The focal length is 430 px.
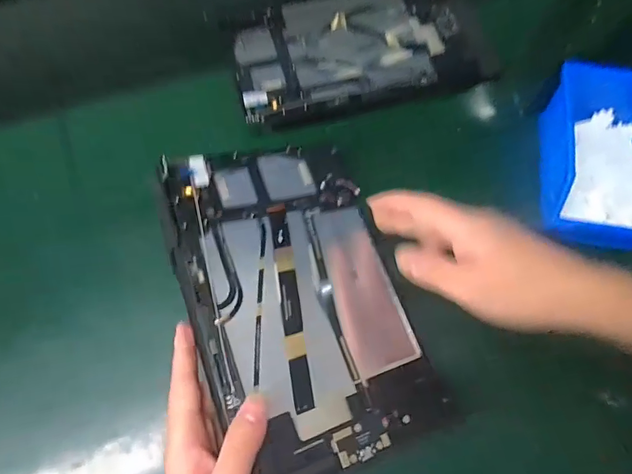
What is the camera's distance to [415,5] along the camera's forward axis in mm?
461

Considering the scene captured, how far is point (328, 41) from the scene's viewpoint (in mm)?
452

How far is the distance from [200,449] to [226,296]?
9.3cm

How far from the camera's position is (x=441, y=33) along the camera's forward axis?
453mm

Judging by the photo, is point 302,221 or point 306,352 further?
point 302,221

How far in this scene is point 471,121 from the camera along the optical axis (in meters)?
0.42

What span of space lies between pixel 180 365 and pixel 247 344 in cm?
4.4

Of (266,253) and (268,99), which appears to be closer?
(266,253)

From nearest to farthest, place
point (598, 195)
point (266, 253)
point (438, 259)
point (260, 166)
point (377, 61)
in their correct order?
1. point (438, 259)
2. point (266, 253)
3. point (260, 166)
4. point (598, 195)
5. point (377, 61)

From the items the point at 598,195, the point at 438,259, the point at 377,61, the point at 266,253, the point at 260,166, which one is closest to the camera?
the point at 438,259

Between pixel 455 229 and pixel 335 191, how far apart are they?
0.12 m

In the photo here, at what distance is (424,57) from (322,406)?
1.159ft

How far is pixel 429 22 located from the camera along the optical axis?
0.46 meters

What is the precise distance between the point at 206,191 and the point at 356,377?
0.17 m

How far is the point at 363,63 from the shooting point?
43.9cm

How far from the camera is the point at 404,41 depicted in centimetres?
44.7

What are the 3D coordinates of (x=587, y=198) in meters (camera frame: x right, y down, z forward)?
(0.250, -0.036, 0.389)

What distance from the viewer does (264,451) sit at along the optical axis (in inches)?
10.00

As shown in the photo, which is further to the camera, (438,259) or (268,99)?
(268,99)

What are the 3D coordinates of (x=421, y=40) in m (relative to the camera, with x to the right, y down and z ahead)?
(0.111, -0.206, 0.448)

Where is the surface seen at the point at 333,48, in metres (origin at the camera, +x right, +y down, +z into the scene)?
(0.017, -0.196, 0.447)

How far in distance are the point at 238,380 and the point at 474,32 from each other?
1.376 feet

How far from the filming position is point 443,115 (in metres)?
0.42
